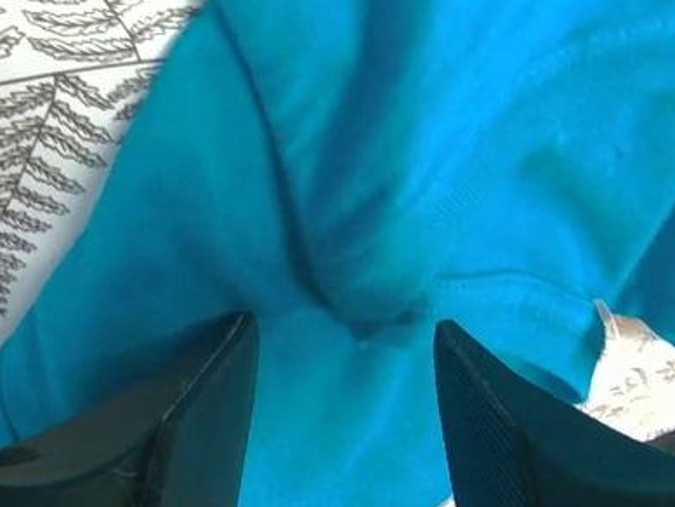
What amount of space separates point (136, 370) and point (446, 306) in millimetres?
71

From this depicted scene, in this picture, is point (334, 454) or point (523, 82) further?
point (334, 454)

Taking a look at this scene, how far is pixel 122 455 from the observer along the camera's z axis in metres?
0.074

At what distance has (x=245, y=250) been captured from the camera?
0.135 meters

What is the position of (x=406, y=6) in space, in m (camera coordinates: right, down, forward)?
(0.011, -0.039, 0.106)

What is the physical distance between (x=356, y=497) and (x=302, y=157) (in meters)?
0.120

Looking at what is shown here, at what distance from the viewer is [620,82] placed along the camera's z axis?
0.138 metres

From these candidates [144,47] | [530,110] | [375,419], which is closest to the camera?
[144,47]

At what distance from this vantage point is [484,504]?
0.093 m

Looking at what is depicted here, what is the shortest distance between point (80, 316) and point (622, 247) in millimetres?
133

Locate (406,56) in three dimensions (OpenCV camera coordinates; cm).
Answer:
(1.1, -3.2, 11.0)

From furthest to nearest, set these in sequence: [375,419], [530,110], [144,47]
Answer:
[375,419] → [530,110] → [144,47]

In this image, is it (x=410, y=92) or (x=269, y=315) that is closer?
(x=410, y=92)

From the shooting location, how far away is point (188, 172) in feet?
0.394

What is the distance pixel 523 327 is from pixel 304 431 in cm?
6.3

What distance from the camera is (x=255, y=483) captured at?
180mm

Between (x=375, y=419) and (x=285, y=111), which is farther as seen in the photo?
(x=375, y=419)

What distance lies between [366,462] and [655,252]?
10.8 centimetres

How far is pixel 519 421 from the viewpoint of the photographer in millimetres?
87

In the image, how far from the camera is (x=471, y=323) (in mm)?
167

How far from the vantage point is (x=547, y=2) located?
117 millimetres

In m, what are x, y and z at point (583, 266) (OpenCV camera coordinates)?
(0.067, 0.004, 0.183)

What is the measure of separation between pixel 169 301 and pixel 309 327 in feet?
0.120
